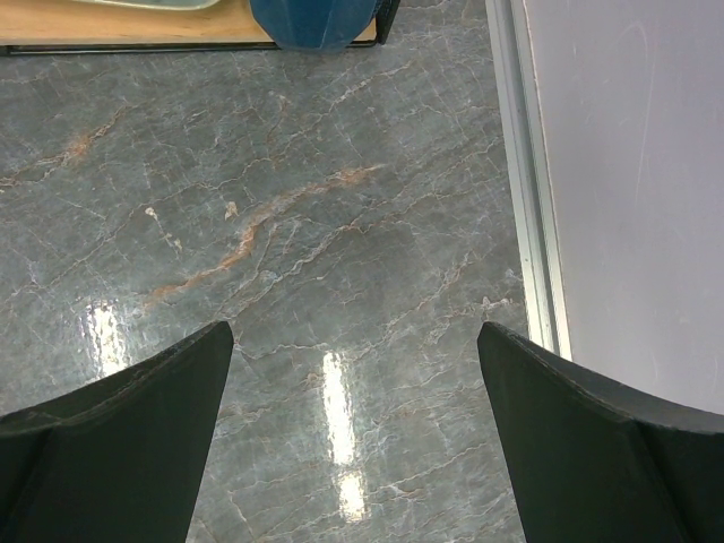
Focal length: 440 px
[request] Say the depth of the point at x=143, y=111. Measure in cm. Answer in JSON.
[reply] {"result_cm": 26.7}
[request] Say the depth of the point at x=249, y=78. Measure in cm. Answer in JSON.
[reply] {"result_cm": 27.4}
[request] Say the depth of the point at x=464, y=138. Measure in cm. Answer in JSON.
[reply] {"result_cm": 29.3}
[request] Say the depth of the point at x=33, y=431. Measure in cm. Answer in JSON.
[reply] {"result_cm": 6.4}
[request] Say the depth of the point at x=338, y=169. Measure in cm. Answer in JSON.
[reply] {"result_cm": 28.3}
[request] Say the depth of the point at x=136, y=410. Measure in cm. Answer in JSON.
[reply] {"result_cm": 8.8}
